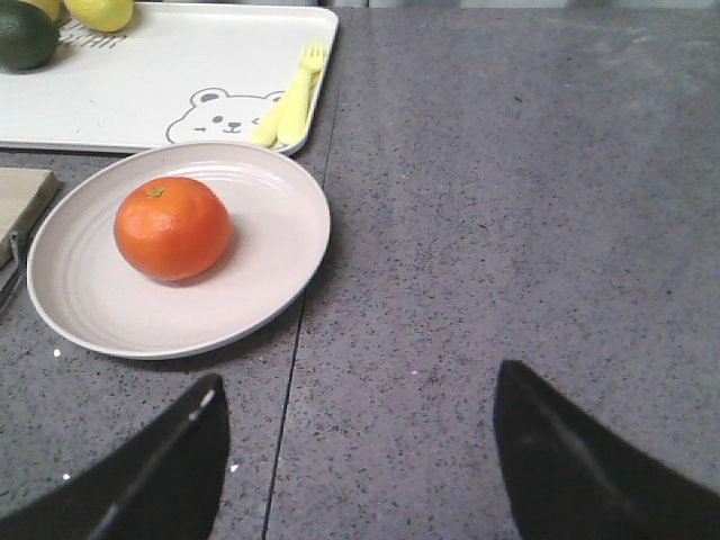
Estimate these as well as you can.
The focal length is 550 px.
Query: Say the orange at [173, 230] is blown rightward. Does it drift toward the middle or the edge of the image?
Options: the edge | the middle
Result: the middle
Query: Would the horizontal pixel coordinate of the centre be larger than that of the plate at [93, 298]?
Options: yes | no
Result: yes
